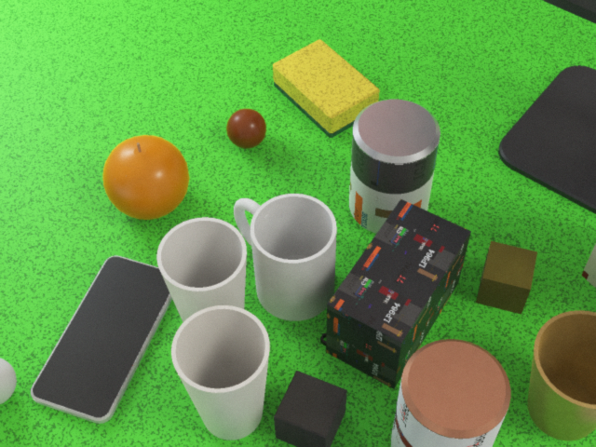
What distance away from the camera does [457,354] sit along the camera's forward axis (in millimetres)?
593

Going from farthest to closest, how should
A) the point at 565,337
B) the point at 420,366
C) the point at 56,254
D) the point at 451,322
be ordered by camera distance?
the point at 56,254 > the point at 451,322 > the point at 565,337 > the point at 420,366

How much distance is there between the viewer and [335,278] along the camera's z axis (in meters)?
0.763

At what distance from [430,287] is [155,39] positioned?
470 mm

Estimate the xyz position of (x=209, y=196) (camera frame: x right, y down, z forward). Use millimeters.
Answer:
(-85, -26, 822)

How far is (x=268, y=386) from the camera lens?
2.301ft

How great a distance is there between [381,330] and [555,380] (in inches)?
6.46

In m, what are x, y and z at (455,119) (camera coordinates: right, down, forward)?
(0.162, -0.107, 0.877)

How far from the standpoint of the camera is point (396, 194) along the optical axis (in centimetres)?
73.6

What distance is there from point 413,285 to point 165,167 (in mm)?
249

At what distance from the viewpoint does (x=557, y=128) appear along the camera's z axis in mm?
853

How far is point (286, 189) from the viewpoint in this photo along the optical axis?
825 mm

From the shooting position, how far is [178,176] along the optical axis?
0.769 m

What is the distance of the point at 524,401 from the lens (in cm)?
68.9

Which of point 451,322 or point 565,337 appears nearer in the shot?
point 565,337

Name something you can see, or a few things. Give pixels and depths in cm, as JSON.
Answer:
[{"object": "cube", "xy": [507, 277], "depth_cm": 71.3}]

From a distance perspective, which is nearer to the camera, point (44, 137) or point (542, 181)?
point (542, 181)

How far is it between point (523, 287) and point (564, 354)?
6.5 cm
